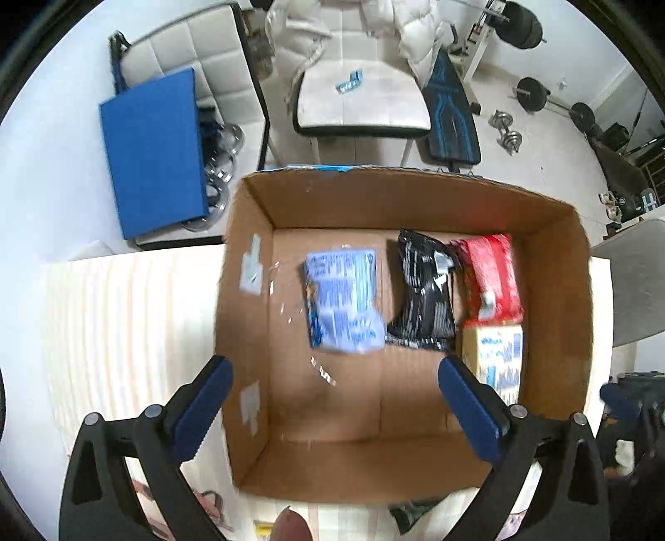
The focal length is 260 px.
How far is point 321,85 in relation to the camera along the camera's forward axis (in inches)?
26.20

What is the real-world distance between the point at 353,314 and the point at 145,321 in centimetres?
27.7

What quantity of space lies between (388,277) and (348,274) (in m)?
0.06

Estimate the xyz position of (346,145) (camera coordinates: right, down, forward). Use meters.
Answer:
(0.055, -0.593, 1.018)

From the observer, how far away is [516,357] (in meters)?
0.20

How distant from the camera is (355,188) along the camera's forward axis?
8.07 inches

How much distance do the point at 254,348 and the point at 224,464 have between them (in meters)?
0.19

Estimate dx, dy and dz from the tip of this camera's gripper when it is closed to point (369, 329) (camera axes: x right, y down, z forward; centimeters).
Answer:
(3.2, 1.0, 9.7)

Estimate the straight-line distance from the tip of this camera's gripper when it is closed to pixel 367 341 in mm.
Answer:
100

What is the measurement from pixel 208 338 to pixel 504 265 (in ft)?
1.13

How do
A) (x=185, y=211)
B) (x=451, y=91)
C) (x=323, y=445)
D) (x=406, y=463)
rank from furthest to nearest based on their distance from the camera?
(x=451, y=91) → (x=185, y=211) → (x=323, y=445) → (x=406, y=463)

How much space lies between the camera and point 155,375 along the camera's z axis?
0.866 feet

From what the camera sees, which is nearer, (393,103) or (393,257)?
(393,257)

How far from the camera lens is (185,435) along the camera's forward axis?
0.201 ft

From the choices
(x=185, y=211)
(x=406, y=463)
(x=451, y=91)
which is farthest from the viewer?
(x=451, y=91)

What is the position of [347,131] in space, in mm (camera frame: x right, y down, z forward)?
(38, -439, 668)

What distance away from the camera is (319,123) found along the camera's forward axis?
650 millimetres

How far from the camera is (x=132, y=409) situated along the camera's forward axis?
25.5cm

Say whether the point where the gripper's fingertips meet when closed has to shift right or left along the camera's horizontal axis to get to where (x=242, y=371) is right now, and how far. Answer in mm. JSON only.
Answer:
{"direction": "left", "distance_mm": 78}

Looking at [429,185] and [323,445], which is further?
[323,445]

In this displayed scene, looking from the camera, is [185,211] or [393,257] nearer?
[393,257]

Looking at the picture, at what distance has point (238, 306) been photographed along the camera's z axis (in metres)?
0.20

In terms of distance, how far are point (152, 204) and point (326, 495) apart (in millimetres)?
723

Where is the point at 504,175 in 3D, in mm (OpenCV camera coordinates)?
(903, -553, 1055)

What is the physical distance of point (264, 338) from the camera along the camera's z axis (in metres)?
0.25

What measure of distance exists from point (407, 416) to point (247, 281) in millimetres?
225

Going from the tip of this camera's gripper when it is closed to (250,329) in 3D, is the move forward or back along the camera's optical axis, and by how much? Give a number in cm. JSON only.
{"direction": "forward", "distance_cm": 8.9}
